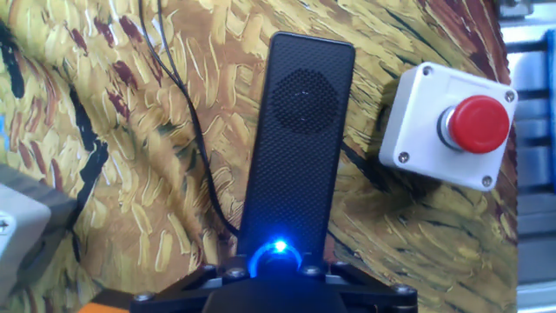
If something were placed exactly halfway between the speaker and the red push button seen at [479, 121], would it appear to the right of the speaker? yes
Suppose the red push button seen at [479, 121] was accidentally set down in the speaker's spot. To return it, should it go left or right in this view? right
